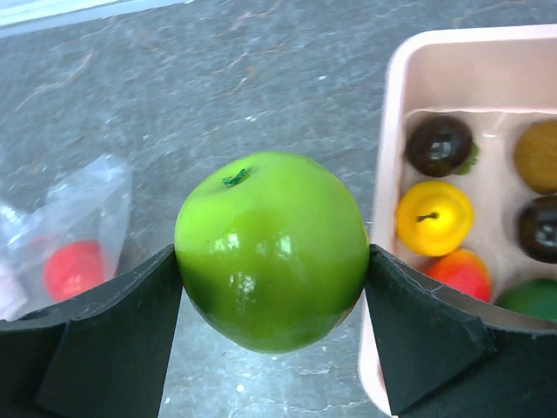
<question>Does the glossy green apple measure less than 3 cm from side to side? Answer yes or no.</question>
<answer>no</answer>
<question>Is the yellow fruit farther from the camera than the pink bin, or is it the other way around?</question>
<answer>the yellow fruit</answer>
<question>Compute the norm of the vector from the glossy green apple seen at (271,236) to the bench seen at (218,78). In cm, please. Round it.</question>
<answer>approx. 43 cm</answer>
